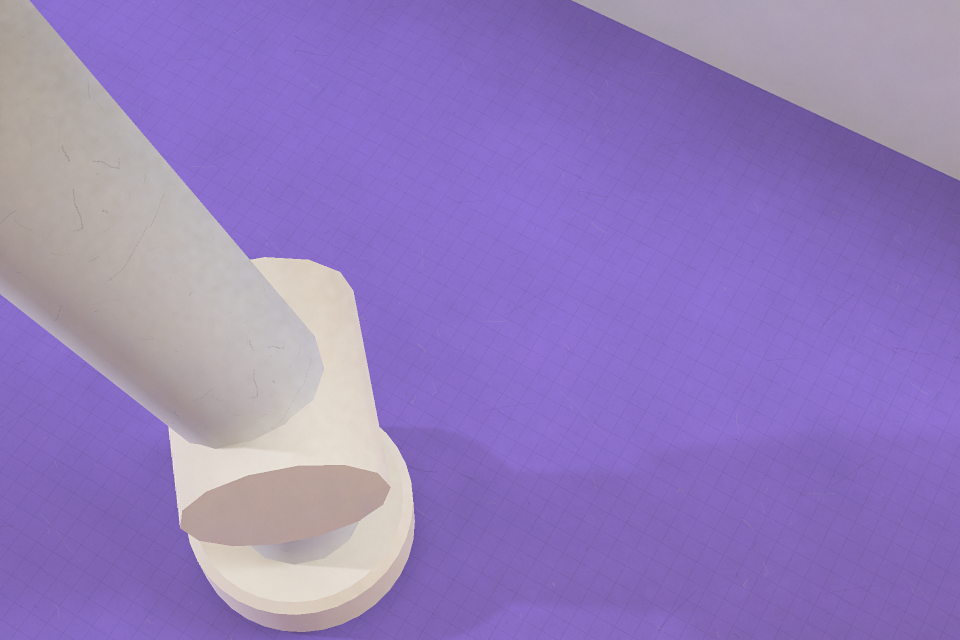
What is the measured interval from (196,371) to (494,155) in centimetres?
32.9

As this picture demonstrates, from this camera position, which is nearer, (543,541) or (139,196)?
(139,196)

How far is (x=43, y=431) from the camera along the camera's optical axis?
0.644 meters

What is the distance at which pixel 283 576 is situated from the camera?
579 millimetres

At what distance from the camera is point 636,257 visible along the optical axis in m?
0.689

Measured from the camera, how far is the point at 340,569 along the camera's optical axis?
58.0cm

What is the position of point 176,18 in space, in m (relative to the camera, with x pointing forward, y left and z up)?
(0.751, 0.160, 0.159)

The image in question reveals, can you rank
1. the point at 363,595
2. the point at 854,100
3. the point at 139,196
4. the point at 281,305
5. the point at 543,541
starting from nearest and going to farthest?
the point at 139,196 < the point at 281,305 < the point at 363,595 < the point at 543,541 < the point at 854,100

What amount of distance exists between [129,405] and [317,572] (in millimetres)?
134

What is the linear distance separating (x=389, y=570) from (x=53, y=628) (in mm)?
147

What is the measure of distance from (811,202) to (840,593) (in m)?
0.198

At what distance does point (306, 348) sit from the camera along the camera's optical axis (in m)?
0.464

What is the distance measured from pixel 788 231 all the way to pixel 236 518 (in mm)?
333

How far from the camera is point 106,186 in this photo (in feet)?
1.116

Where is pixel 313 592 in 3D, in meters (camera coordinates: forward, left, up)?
(0.576, 0.067, -0.110)

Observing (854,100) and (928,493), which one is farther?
(854,100)

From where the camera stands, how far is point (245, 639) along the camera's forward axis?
60.2cm

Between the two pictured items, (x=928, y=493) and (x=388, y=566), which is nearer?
(x=388, y=566)

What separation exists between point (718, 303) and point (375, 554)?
0.690 feet

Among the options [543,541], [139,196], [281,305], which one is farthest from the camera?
[543,541]

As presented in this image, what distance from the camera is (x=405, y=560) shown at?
610mm

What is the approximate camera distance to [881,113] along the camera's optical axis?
2.304ft

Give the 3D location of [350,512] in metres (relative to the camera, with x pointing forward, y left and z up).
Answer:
(0.506, 0.046, -0.068)
